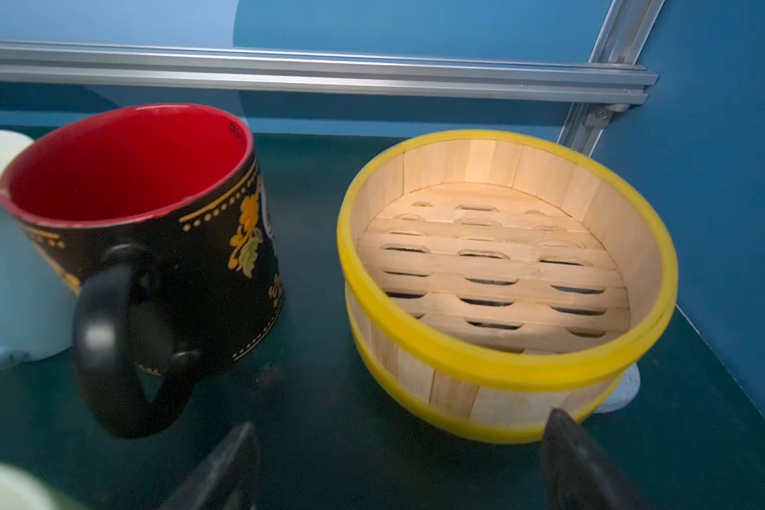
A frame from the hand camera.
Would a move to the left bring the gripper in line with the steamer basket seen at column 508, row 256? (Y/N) N
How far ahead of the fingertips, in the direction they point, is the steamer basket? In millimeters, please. Roughly 127mm ahead of the tips.
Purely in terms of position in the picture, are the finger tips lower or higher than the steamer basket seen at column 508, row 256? In the picture, the finger tips appear lower than the steamer basket seen at column 508, row 256.
